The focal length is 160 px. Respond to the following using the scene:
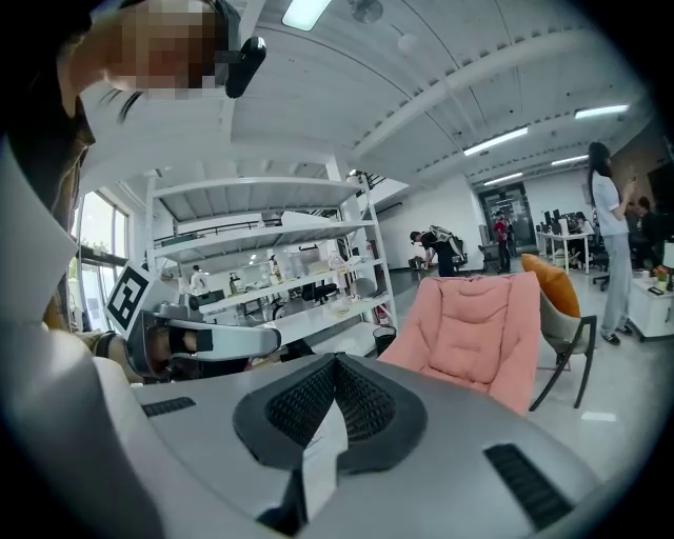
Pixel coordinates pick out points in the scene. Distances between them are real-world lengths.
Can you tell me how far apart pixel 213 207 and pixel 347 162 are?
2.06 metres

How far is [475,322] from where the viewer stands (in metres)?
0.63

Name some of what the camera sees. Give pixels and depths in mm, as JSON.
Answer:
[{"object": "chair", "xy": [474, 327], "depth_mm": 631}]

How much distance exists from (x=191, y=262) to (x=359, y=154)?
2712mm

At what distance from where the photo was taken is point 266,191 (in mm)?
1215

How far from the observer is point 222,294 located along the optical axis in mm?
994

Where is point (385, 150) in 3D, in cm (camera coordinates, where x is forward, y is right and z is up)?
(238.0, 87.1, 224.4)

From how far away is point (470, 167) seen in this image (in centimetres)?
301.7

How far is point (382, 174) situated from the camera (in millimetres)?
2823

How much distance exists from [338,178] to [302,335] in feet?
6.48

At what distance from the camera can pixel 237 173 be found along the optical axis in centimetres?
302.2

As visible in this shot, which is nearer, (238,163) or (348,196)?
(348,196)

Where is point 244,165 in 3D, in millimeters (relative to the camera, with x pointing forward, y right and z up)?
(2863, -2077, 2433)

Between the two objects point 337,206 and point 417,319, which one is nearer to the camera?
point 417,319

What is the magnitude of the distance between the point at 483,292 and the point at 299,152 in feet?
7.75

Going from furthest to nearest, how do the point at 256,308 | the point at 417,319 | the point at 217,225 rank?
the point at 217,225
the point at 256,308
the point at 417,319

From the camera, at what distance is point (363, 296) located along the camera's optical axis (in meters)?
1.72

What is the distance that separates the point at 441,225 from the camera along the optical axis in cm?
405.1
